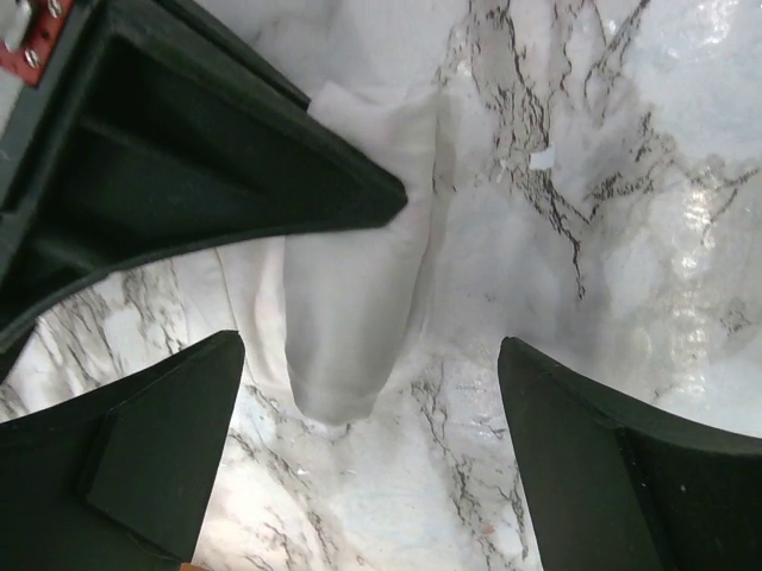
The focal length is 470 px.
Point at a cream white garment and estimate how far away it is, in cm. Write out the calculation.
Position in the image: (348, 280)
Edge pixels: (287, 239), (421, 263)
Size in the image = √((421 − 287)² + (263 − 239)²) = 136 px
True size ≈ 4.2 cm
Depth = focal length × true size ÷ size in the image = 470 × 4.2 ÷ 136 = 14.5 cm
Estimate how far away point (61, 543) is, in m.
0.070
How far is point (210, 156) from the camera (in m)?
0.114
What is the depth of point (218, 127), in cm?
11.0
